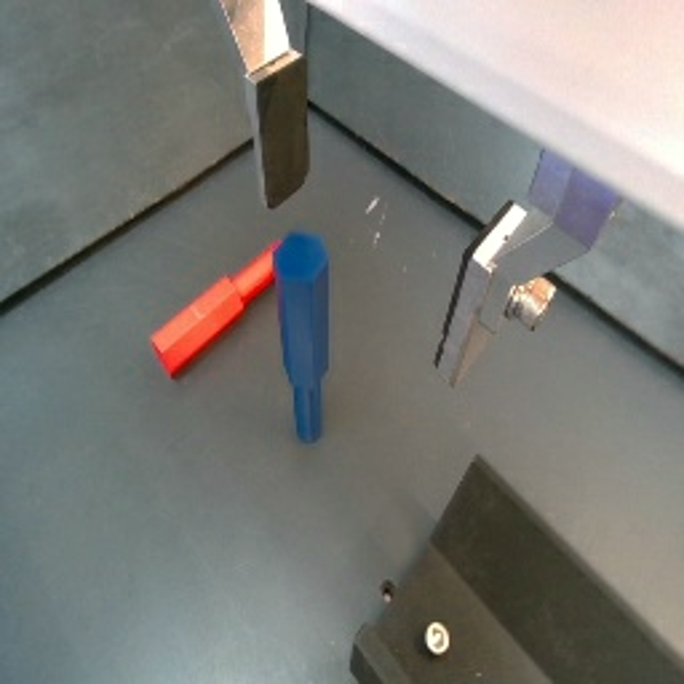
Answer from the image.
Operator: In this image, which is closer: pixel <257, 629> or pixel <124, 215>?
Robot: pixel <257, 629>
Operator: I want to know how far pixel <124, 410> is from the camera.
Robot: 245 mm
Operator: what depth is pixel <626, 348> at
Robot: 271 mm
Operator: what is distance of pixel <383, 527> to the camera
Robot: 215 mm
Operator: Can you measure pixel <383, 527> to pixel <626, 348>?
Robot: 188 mm
Operator: distance from pixel <25, 431> to pixel <257, 629>?
Robot: 161 mm
Operator: How far does the camera sit from pixel <25, 431>?
Robot: 237 mm
Operator: Tell me how far into the scene pixel <196, 482> sits, measured from the camera.
Robot: 225 mm
